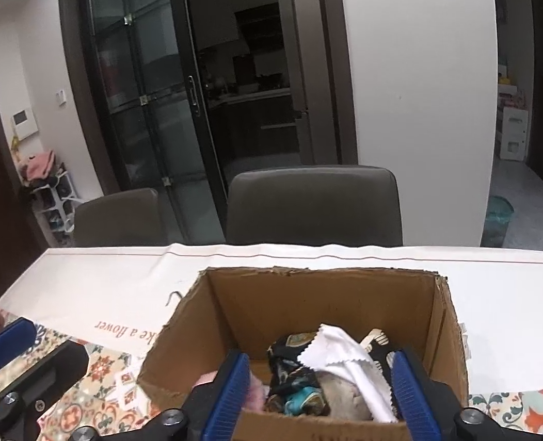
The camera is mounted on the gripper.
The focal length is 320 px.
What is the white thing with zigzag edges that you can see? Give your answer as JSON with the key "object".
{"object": "cloth"}
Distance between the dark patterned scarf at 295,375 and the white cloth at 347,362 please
~5cm.
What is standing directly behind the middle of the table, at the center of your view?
It is a dark chair with a padded-looking back.
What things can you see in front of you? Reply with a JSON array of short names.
["cardboard box", "cloth items", "table", "table covering", "chairs", "glass-paneled door", "wall", "bin", "gripper fingers"]
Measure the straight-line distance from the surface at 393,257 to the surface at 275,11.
~336cm.
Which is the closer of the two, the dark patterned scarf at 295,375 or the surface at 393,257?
The dark patterned scarf at 295,375.
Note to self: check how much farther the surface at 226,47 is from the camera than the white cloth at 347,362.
~314cm.
